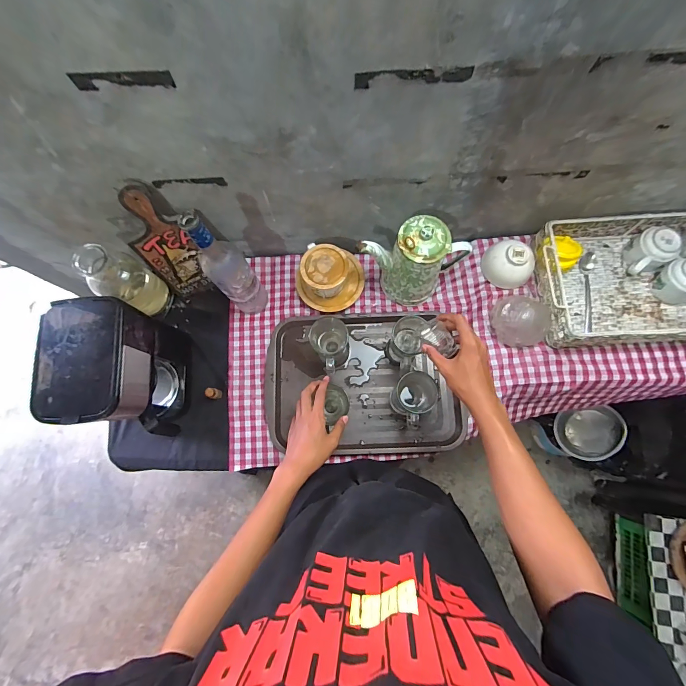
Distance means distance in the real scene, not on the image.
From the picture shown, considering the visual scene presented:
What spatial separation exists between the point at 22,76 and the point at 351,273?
1.899 ft

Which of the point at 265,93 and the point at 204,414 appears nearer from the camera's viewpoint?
the point at 265,93

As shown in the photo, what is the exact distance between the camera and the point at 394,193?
65.5 cm

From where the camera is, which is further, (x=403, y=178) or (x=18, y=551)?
(x=18, y=551)

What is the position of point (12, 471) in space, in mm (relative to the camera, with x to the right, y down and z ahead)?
(-1410, 547, 1466)

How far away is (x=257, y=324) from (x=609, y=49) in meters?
0.725

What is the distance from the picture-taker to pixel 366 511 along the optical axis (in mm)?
379

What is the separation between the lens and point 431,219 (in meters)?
0.639

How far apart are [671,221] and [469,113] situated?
1.877 feet

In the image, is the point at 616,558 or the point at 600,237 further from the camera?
the point at 616,558

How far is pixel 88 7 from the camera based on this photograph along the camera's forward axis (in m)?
0.347

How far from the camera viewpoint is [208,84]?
1.410 ft

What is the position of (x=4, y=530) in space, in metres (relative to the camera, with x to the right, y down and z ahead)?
(-1.369, 0.759, 1.389)

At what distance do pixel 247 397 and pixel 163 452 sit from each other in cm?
21.2

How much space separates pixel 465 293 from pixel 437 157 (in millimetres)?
325

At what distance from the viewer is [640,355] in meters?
0.727

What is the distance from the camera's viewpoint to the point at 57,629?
127.0cm

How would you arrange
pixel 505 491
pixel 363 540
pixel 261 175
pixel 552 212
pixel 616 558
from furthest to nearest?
pixel 616 558
pixel 552 212
pixel 261 175
pixel 505 491
pixel 363 540

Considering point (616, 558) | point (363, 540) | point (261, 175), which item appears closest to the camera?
point (363, 540)

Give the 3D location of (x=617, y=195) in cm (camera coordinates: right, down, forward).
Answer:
(54.8, -29.5, 68.5)

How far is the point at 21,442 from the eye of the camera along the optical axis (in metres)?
1.484

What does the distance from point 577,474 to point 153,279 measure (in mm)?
1667

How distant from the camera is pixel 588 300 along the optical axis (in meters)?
0.757
